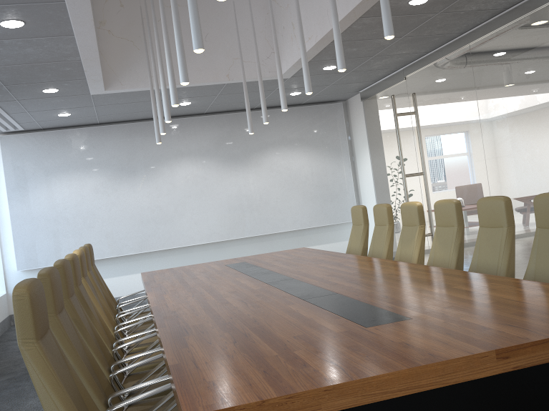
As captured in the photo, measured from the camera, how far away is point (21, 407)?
6095 millimetres

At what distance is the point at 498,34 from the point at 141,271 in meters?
7.75

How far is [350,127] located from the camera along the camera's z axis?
43.3 ft

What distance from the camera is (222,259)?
12626 millimetres

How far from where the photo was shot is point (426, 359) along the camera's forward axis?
256cm

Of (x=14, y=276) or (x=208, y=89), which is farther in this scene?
(x=14, y=276)

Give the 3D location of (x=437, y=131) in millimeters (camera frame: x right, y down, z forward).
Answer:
(2484, -1122, 9581)

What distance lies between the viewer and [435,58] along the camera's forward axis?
365 inches

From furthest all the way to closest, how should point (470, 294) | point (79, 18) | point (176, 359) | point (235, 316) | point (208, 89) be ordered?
point (208, 89) → point (79, 18) → point (235, 316) → point (470, 294) → point (176, 359)

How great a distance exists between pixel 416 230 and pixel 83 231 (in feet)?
23.7

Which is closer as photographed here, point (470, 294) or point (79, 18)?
point (470, 294)

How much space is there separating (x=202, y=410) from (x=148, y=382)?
1349mm

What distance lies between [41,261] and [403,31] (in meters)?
7.67

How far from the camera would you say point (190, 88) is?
9752 millimetres

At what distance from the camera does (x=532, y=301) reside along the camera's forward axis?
337 cm

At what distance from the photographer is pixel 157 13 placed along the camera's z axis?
9.28m

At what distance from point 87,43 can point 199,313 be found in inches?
138

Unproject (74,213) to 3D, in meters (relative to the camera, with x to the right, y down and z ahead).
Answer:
(-3.68, 0.14, 11.81)

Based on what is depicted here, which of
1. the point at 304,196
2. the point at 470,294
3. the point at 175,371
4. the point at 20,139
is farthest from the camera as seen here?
the point at 304,196

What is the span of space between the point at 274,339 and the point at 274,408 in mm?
974

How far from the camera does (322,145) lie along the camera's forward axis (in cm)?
1294

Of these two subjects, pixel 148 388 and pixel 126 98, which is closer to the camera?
pixel 148 388

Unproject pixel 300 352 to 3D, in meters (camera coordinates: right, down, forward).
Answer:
(0.12, 0.69, 2.98)
